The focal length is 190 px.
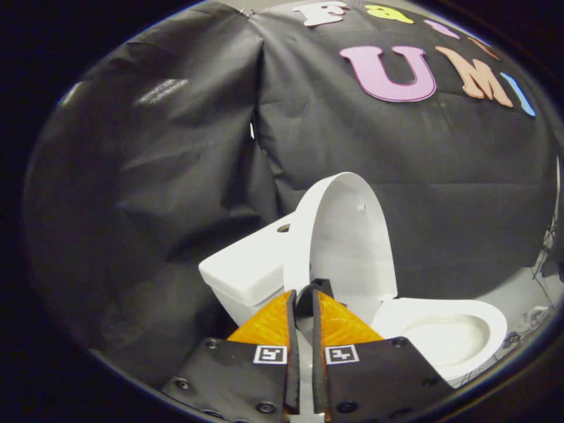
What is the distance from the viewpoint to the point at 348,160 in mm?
533

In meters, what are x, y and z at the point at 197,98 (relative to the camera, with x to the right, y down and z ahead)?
(-0.217, -0.311, 0.356)

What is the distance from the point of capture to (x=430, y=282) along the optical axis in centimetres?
52.6

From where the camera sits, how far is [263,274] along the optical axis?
0.195m

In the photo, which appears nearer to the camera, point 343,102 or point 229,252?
point 229,252

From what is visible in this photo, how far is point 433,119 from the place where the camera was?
37.0 centimetres

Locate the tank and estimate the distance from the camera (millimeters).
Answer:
[249,267], 211 millimeters

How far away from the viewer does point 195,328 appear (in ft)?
0.913

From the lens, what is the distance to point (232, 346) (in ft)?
0.207

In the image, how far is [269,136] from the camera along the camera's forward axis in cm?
57.4

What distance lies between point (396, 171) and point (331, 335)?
1.812 ft

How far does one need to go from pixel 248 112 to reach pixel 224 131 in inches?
4.97

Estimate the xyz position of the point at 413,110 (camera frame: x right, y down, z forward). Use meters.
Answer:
(0.368, -0.354, 0.389)

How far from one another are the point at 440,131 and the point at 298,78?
48.8cm

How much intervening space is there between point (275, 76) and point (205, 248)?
0.638m

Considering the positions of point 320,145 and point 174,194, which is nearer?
point 174,194

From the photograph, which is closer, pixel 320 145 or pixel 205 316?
pixel 205 316

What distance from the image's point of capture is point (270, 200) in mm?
559
